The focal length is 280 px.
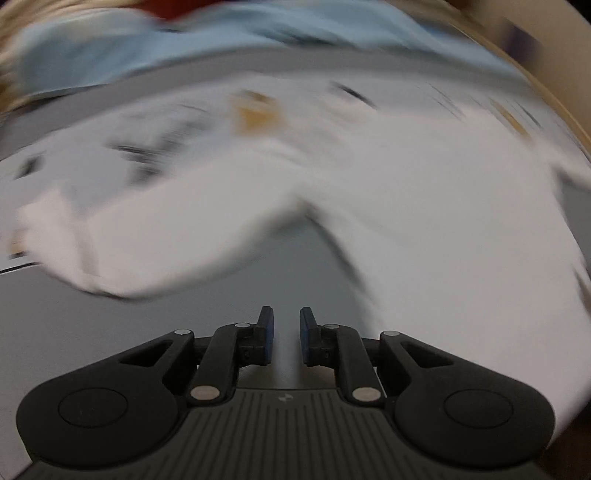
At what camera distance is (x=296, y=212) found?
0.320m

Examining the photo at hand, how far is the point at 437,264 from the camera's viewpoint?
0.284m

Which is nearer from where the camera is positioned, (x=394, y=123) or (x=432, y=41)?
(x=394, y=123)

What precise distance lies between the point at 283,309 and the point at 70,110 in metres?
0.719

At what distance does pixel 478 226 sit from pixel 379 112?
0.878 feet

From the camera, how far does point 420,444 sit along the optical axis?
0.040 m

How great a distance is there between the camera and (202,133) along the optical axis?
0.395 metres

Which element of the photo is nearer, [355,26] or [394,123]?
[394,123]

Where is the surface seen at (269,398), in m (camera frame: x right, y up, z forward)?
(-0.004, -0.037, 0.060)

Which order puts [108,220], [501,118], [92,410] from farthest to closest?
[501,118], [108,220], [92,410]

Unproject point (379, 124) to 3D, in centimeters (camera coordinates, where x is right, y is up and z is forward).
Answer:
(15.6, 20.6, 41.4)

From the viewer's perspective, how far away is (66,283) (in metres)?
0.266

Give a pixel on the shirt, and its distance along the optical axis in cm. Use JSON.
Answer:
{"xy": [443, 229], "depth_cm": 30.7}

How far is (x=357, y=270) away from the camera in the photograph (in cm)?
28.5

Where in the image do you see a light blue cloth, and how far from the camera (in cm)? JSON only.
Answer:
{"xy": [184, 55], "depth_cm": 53.5}

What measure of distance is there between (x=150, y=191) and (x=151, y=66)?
0.453 m

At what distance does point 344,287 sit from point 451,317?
0.127 m

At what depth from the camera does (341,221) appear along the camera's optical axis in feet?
1.034

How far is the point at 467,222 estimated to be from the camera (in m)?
0.310
